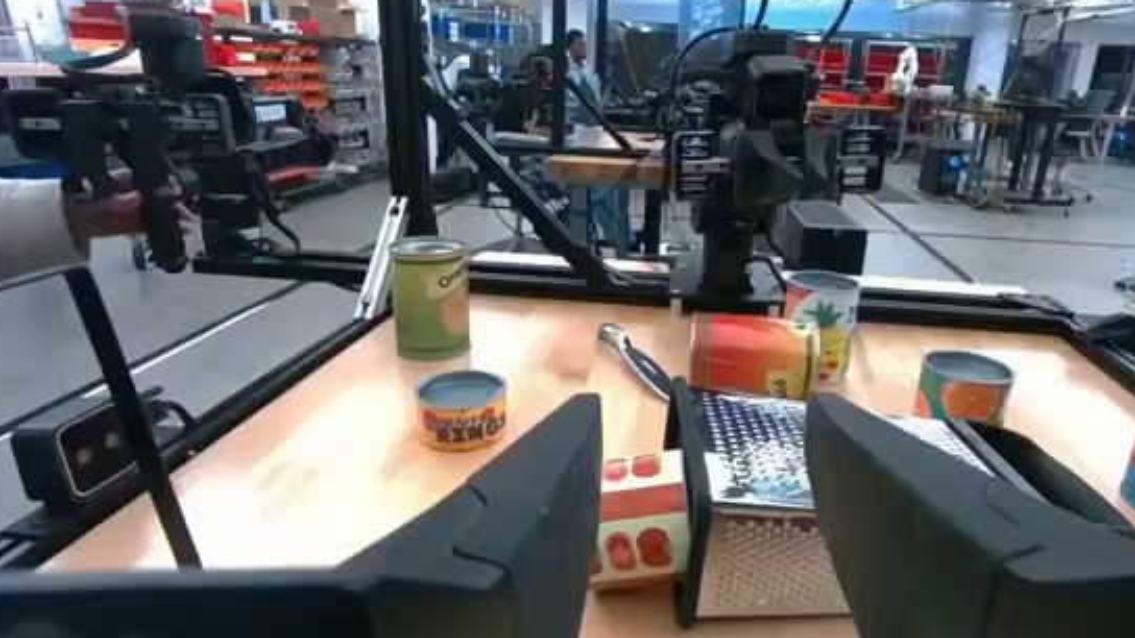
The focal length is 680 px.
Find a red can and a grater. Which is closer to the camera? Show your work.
Red can: pixel (752, 353), depth ≈ 52.7 cm
Grater: pixel (758, 568), depth ≈ 31.0 cm
Compare the depths: 31.0 < 52.7
Closer to the camera: grater
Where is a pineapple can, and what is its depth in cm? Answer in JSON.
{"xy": [823, 292], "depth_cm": 57.2}
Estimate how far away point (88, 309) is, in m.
0.241
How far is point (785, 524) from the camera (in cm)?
30.5
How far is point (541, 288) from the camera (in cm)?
78.3
